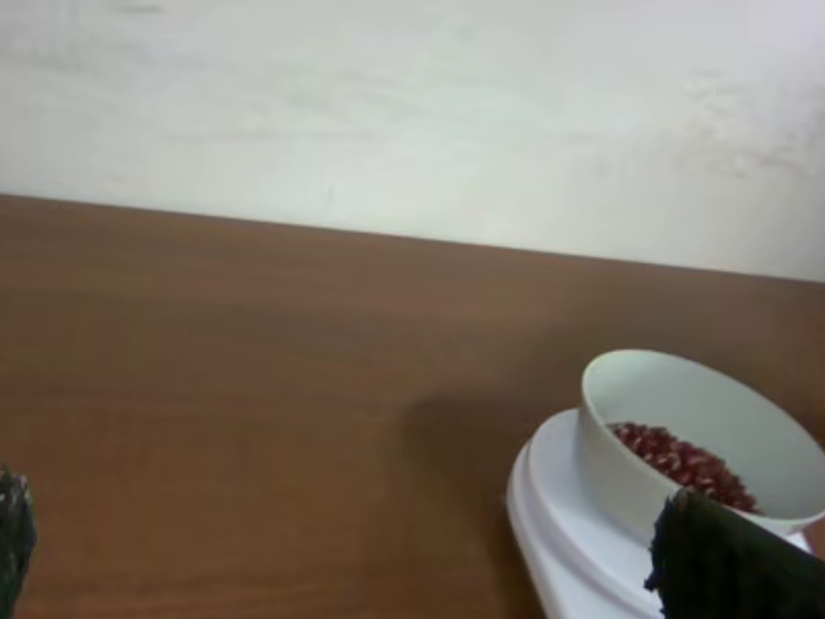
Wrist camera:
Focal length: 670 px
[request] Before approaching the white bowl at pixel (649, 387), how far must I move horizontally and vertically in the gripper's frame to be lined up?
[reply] The in-plane displacement from the gripper axis to the white bowl at pixel (649, 387) amounts to 16.7 cm to the right and 14.6 cm down.
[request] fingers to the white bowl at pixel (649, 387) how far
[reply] I estimate 33.0 cm.
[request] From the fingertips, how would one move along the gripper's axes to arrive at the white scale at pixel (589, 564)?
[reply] Shift 10.7 cm to the right, 17.3 cm down and 14.4 cm forward.
